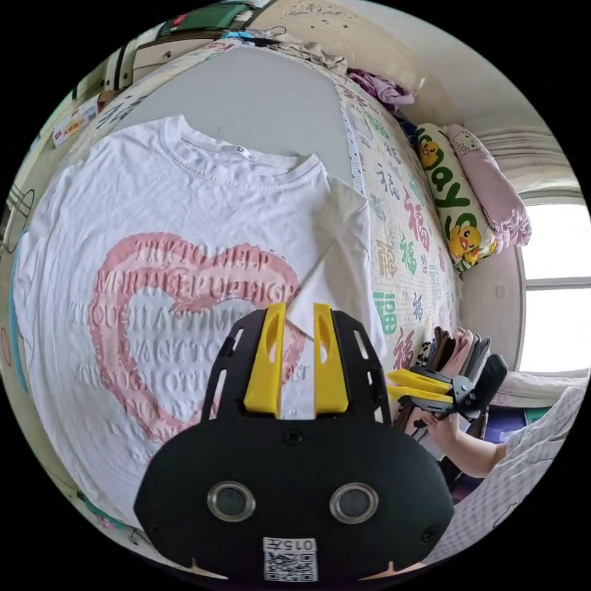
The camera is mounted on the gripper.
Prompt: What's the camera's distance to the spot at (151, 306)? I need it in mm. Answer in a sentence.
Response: That's 136 millimetres.

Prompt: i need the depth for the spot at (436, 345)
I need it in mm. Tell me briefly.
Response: 440 millimetres, roughly.

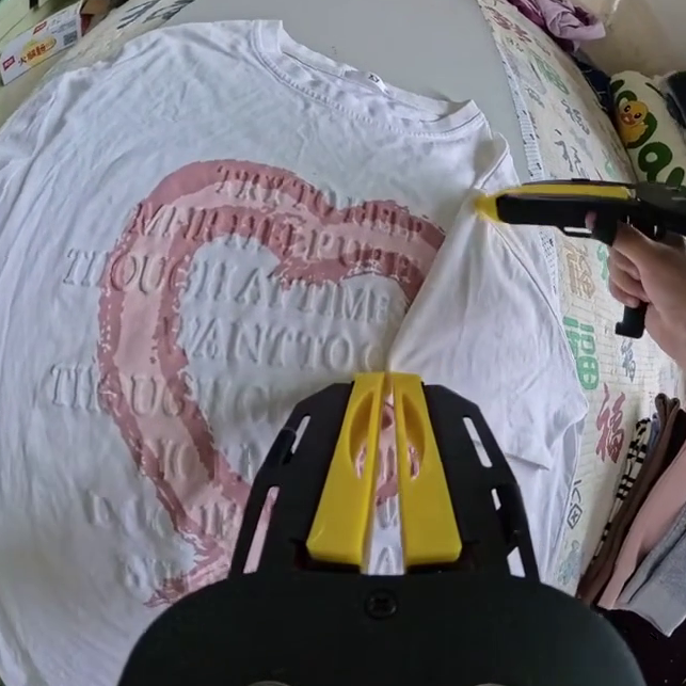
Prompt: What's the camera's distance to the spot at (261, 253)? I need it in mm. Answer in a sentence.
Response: That's 179 millimetres.

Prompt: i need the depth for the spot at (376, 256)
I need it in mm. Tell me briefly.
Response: 205 millimetres, roughly.

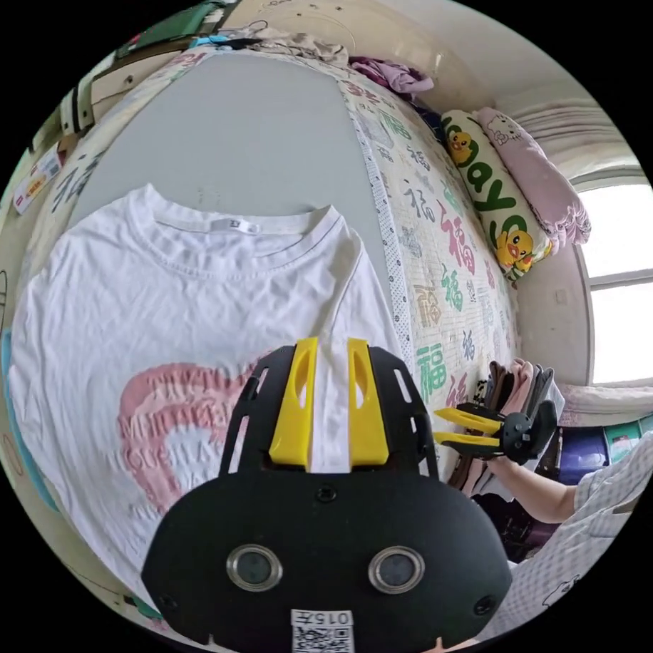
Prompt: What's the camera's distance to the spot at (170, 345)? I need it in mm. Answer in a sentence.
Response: That's 154 millimetres.

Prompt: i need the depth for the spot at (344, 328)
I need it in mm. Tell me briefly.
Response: 249 millimetres, roughly.

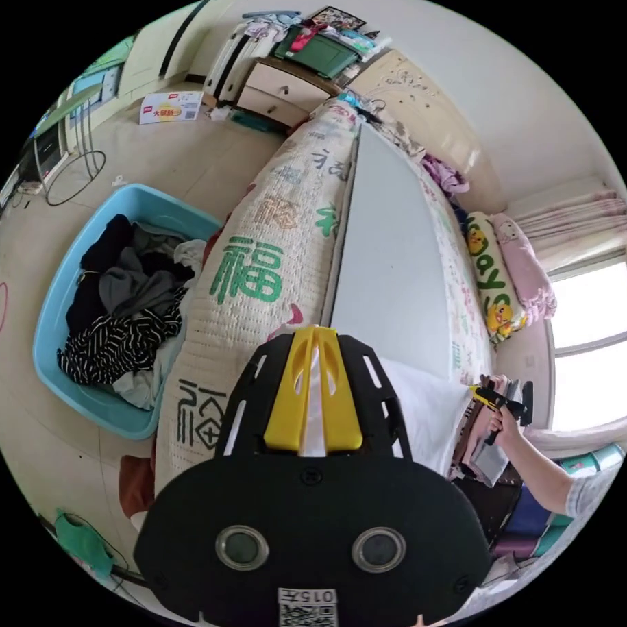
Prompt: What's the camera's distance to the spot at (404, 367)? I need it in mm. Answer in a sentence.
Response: That's 350 millimetres.

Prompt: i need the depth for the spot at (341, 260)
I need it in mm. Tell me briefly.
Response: 328 millimetres, roughly.

